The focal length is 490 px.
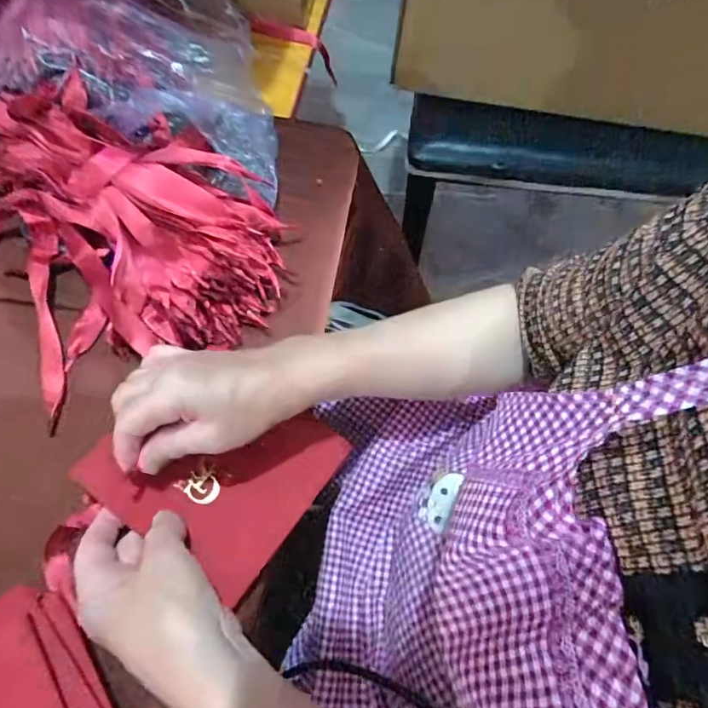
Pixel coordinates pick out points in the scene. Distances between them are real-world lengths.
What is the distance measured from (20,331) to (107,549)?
22.3cm

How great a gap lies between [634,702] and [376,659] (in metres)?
0.225

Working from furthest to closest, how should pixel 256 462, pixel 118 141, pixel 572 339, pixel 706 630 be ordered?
pixel 118 141
pixel 256 462
pixel 572 339
pixel 706 630

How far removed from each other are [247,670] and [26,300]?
1.168 feet

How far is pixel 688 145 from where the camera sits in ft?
1.915

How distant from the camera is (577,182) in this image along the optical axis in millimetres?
618

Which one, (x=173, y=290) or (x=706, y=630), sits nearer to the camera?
(x=706, y=630)

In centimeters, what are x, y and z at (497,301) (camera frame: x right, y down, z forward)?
(11.2, -4.1, 37.8)

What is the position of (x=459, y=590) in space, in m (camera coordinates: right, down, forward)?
(0.055, 0.123, 0.262)

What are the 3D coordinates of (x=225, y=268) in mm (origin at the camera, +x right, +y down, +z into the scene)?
(-106, -71, 397)

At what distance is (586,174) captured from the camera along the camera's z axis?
609 millimetres

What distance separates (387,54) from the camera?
1477 mm

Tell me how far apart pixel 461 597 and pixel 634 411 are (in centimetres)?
13.3

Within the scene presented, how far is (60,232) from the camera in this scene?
43.1 cm

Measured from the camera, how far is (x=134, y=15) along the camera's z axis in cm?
48.9

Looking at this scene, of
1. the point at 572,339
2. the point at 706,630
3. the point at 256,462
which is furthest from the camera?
the point at 256,462

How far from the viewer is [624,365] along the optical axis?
25.8 cm

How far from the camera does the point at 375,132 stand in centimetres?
116.5

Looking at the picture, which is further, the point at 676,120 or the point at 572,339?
the point at 676,120

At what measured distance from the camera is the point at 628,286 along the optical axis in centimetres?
27.1

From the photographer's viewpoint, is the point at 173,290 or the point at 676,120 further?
the point at 676,120

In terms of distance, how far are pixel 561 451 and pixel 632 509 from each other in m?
0.034

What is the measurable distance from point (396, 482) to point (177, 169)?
338 mm
